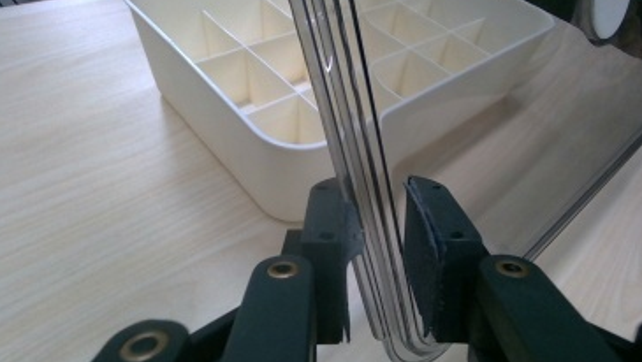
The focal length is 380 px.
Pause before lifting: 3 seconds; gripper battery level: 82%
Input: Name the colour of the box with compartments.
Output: Cream or off-white
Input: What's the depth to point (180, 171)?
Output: 266mm
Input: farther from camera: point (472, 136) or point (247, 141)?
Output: Point (472, 136)
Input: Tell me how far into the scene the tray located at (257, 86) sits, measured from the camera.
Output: 294mm
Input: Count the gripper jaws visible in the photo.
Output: There are two gripper jaws.
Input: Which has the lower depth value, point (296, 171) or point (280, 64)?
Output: Point (296, 171)
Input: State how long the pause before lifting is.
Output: The pause before lifting is 3 seconds.
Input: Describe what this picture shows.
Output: A gripper is positioned around the edge of a clear plastic item, with a divided box on a wood-grain surface behind it.
